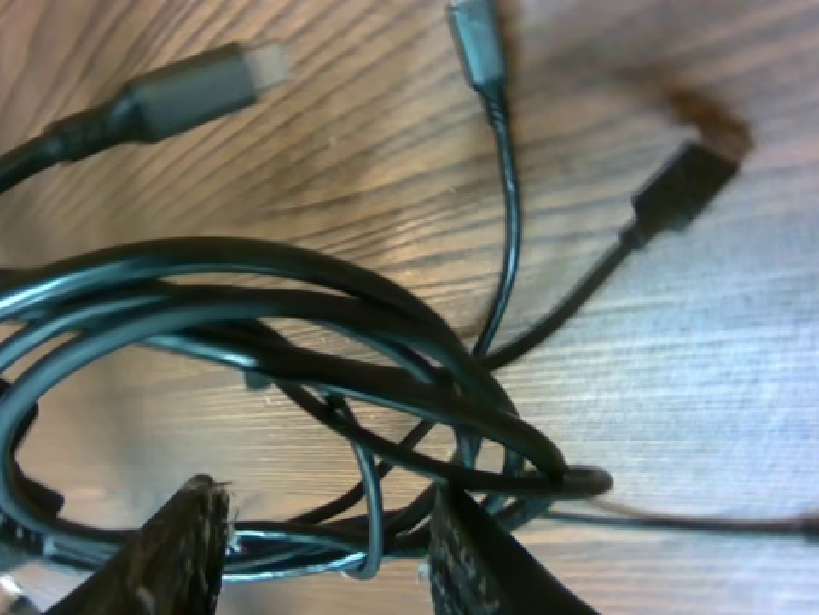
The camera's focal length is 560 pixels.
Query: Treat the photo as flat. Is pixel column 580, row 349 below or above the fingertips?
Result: Above.
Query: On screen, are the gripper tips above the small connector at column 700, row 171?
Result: No.
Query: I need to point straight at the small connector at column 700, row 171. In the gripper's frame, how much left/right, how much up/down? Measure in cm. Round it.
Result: 10 cm right, then 4 cm up.
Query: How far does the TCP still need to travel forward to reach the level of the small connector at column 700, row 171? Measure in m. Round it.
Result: Approx. 0.08 m.
